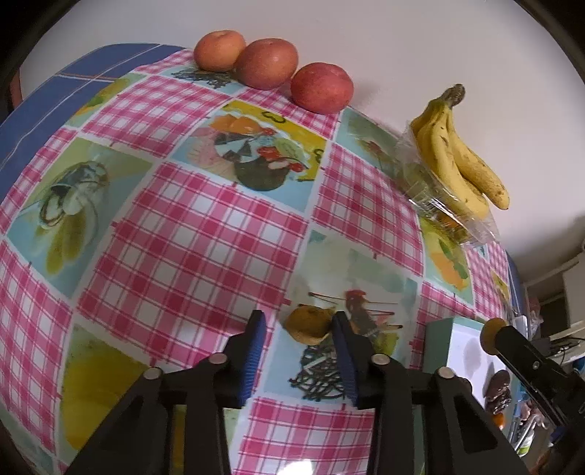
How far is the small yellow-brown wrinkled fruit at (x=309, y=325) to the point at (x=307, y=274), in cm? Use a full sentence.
The direct distance between the small yellow-brown wrinkled fruit at (x=309, y=325) and the point at (x=307, y=274) works out to 3.9 cm.
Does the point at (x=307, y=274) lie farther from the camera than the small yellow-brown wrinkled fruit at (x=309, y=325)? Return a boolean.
true
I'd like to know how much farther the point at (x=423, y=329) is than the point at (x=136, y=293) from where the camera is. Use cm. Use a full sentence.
The extra depth of the point at (x=423, y=329) over the point at (x=136, y=293) is 7.2 cm.
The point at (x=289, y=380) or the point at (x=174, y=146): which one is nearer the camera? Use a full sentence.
In this photo, of the point at (x=289, y=380) and the point at (x=174, y=146), the one closer to the camera is the point at (x=289, y=380).
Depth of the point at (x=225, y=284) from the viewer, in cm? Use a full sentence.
As far as I can tell, the point at (x=225, y=284) is 13.1 cm from the camera.
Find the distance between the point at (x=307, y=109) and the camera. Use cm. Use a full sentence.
The distance between the lens and the point at (x=307, y=109) is 24.1 cm.
